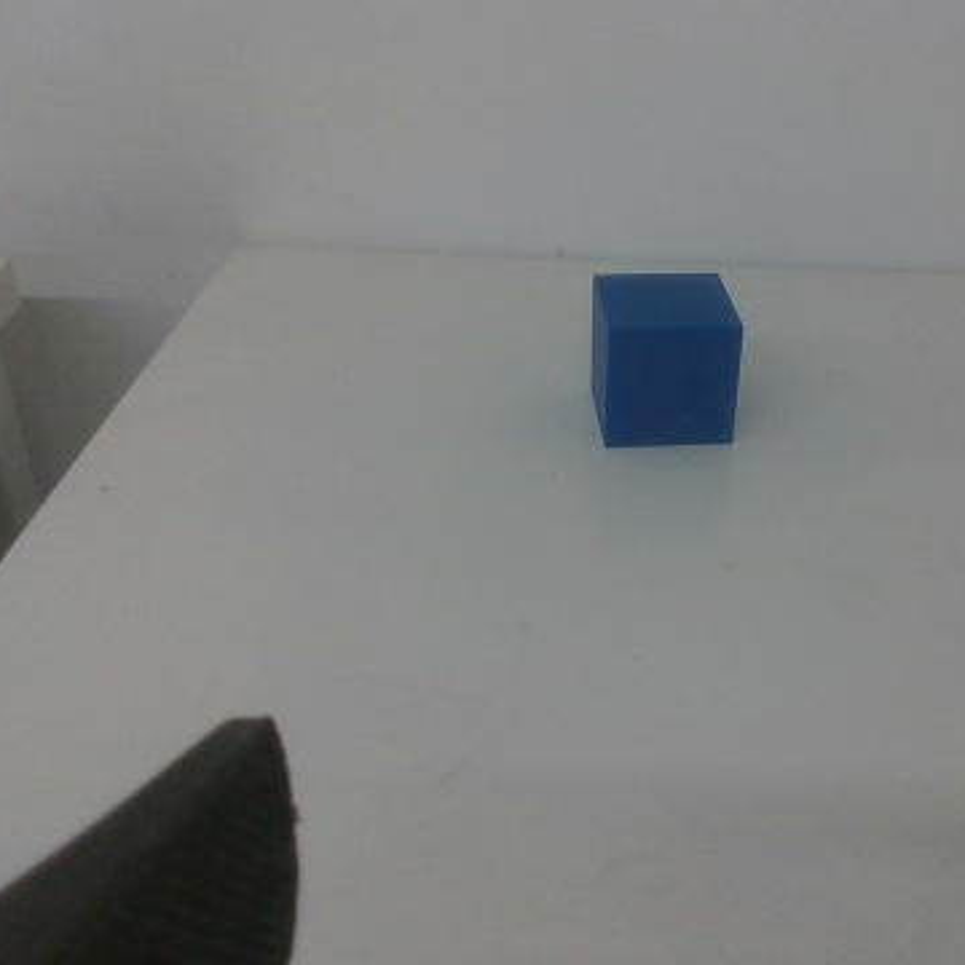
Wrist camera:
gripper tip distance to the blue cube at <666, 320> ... 34 cm
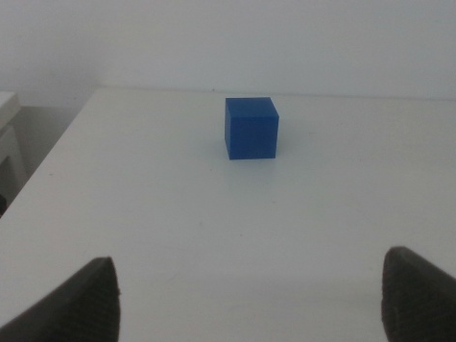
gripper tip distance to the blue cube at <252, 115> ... 34 cm
